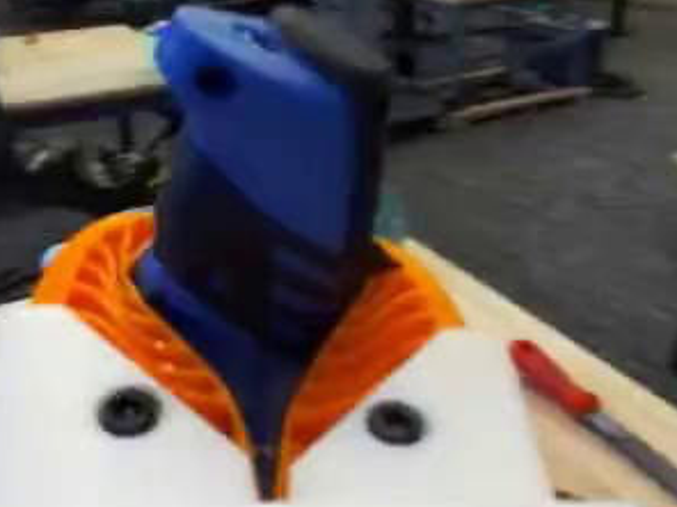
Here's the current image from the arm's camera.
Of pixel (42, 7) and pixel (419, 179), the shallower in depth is pixel (419, 179).
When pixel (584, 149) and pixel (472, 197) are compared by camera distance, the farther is pixel (584, 149).
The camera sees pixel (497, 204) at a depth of 3.67 meters.
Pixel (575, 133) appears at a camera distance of 4.55 meters.
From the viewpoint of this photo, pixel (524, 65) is 5.19 meters away.
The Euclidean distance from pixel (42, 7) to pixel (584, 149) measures 3.49 meters.
